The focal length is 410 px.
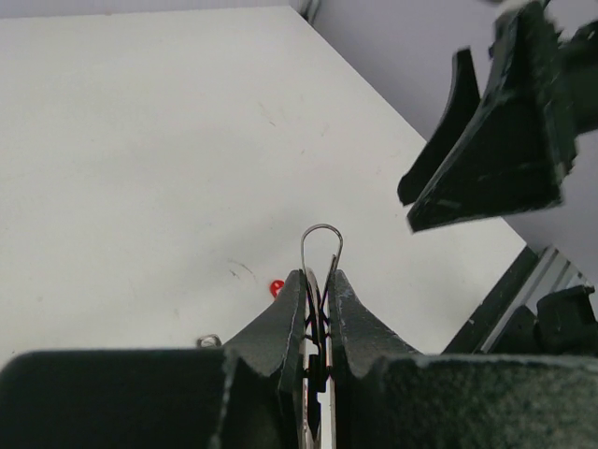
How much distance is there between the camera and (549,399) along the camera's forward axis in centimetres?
2.9

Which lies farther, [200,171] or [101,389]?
[200,171]

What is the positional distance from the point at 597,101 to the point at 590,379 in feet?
0.823

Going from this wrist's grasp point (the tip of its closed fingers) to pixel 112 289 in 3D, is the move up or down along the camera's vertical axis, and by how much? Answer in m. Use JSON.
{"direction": "down", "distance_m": 0.045}

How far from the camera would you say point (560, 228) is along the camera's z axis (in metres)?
0.729

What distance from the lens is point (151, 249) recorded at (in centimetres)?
45.6

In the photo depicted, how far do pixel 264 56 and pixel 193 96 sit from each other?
0.200 meters

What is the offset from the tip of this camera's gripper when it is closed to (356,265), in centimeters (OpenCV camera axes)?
(7.0, 3.5, 39.6)

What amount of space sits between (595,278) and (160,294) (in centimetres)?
76.1

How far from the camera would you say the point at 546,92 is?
0.190 m

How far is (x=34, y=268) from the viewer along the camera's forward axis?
0.402 m

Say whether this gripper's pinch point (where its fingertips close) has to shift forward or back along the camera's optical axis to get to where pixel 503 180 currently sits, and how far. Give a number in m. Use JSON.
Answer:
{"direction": "forward", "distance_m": 0.067}

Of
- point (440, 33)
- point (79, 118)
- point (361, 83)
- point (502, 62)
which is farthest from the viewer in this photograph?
point (361, 83)

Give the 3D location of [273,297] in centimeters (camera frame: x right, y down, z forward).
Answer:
(-2.9, 8.5, 47.3)

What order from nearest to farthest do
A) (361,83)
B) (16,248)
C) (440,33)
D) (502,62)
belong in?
(502,62)
(16,248)
(440,33)
(361,83)

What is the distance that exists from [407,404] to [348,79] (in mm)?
844

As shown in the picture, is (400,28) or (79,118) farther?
(400,28)

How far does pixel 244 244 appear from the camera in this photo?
50.1cm

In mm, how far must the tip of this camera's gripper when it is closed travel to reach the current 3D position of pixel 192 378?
118

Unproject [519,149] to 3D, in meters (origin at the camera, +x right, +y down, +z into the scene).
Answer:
(0.118, -0.040, 0.208)

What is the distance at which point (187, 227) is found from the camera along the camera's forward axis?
48.7cm

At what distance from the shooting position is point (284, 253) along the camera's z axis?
0.515 meters

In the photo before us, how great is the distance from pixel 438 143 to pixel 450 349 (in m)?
0.327

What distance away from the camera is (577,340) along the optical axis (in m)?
0.447

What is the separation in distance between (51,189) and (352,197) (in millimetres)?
386

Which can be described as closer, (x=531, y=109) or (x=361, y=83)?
(x=531, y=109)

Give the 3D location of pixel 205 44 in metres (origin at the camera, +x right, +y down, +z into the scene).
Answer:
(-0.160, -0.308, 0.706)
